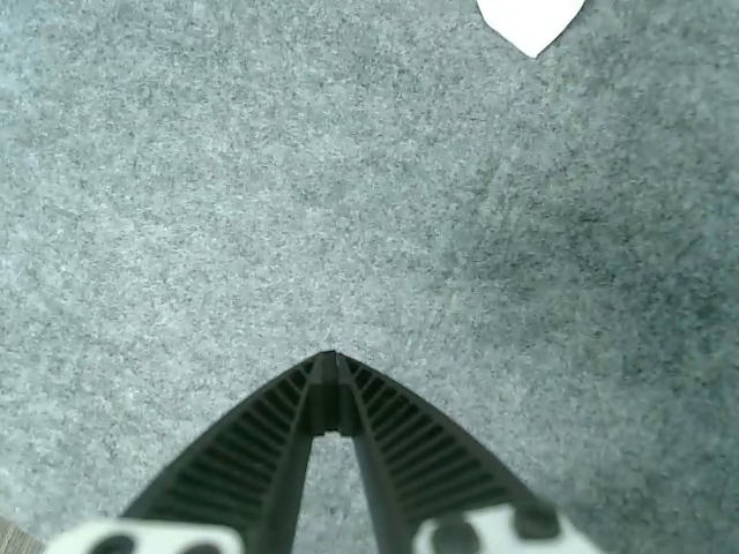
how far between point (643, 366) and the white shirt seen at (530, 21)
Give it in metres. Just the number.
0.143

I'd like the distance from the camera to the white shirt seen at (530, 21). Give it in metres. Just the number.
0.194

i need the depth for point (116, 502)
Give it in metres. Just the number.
0.237

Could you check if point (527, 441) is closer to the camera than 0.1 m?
No

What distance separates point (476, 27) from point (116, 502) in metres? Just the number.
0.257

